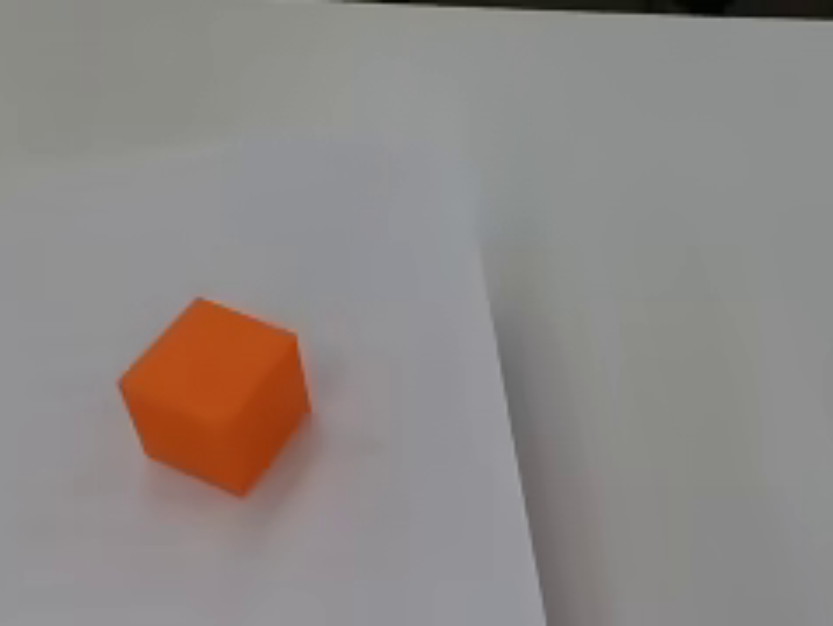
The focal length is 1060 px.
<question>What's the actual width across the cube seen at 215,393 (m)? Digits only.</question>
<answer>0.056</answer>
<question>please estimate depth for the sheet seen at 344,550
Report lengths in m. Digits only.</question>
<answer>0.333</answer>
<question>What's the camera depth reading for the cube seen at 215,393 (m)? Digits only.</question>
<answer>0.329</answer>
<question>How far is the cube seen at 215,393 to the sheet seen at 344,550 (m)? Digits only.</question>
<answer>0.064</answer>
